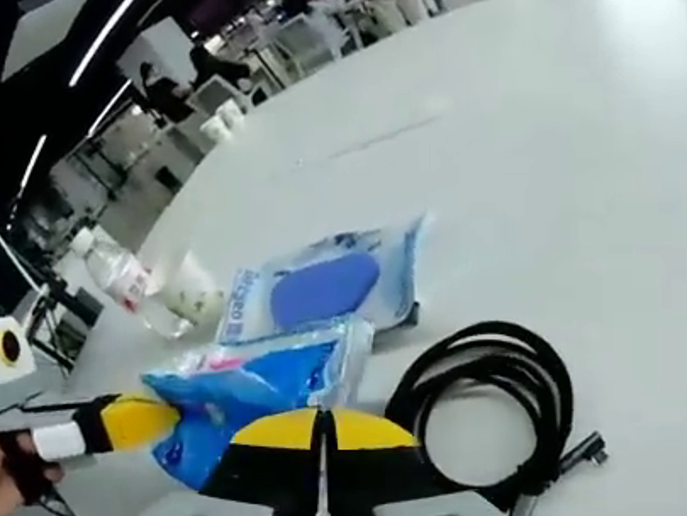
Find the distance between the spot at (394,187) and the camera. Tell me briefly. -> Maybe 37.0 cm.
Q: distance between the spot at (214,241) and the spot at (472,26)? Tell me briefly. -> It comes to 66.3 cm.
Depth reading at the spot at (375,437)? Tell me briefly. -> The camera is 9.0 cm from the spot at (375,437).
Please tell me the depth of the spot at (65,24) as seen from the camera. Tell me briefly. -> About 210.8 cm from the camera.
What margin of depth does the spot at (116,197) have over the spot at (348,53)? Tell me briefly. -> That's about 195.9 cm.
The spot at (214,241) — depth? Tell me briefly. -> Maybe 53.6 cm.
